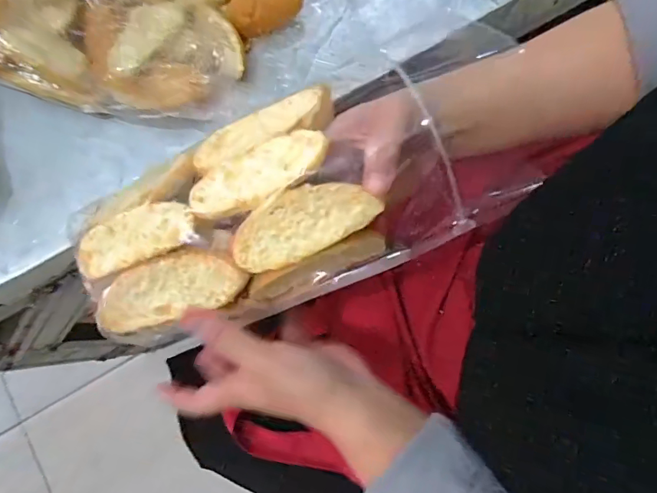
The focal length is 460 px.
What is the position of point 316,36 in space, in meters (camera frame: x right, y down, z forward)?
(-0.010, -0.182, 0.395)

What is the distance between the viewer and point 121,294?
0.927ft

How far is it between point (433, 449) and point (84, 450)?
1.073 metres

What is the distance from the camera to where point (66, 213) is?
382 millimetres

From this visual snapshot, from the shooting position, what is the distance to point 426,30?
1.315ft

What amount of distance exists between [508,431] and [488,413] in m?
0.014

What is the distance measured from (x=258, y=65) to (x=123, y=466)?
3.390 feet

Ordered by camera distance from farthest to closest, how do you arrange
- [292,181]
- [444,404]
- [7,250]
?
[7,250], [444,404], [292,181]

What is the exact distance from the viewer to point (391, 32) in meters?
0.402

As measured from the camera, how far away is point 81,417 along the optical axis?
42.56 inches

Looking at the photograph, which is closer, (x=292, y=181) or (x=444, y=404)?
(x=292, y=181)

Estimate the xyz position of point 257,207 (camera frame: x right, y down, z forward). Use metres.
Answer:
(-0.042, -0.023, 0.267)

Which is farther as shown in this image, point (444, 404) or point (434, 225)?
point (444, 404)

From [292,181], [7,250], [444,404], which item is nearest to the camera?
[292,181]

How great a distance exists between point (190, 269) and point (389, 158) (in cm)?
13.7

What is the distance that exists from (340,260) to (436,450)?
0.127 m

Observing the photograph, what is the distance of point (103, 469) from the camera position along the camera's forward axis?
1046 millimetres

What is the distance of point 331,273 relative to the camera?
303 millimetres

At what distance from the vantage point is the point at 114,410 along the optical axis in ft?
3.664

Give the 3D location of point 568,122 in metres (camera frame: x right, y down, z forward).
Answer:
(0.159, -0.082, 0.303)

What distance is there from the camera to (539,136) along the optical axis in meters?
0.309

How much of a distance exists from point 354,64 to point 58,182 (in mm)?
269

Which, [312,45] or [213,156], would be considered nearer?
[213,156]
